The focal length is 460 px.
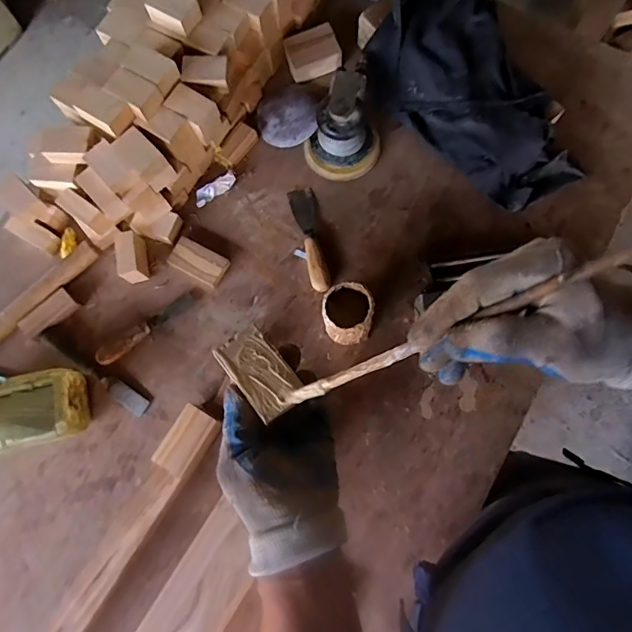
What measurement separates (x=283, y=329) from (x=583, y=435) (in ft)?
3.478

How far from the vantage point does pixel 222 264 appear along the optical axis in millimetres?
677

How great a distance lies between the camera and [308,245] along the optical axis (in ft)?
2.220

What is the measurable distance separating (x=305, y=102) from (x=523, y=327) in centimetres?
56.1

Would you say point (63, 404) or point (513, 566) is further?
point (63, 404)

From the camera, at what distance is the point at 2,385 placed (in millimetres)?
593

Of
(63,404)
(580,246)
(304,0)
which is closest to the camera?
(63,404)

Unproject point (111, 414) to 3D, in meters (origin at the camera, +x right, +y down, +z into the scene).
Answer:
(-0.289, 0.140, 0.655)

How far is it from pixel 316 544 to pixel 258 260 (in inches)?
17.17

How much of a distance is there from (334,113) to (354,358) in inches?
13.37

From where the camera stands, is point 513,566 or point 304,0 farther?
point 304,0

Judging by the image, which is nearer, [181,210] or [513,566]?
[513,566]

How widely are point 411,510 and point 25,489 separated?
0.517m

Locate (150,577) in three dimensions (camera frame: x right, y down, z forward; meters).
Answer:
(-0.215, 0.340, 0.600)

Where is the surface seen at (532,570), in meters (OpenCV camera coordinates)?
(0.142, 0.167, 0.303)

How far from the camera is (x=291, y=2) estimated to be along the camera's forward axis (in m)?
0.709

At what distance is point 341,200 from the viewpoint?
0.695 meters

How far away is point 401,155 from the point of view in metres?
0.711

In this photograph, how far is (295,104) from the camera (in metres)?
0.715

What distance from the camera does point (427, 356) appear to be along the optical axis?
32.1cm

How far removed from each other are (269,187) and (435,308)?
0.481 meters

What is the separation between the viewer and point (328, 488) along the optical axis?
1.247ft

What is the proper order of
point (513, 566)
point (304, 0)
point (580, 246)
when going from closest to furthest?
1. point (513, 566)
2. point (580, 246)
3. point (304, 0)
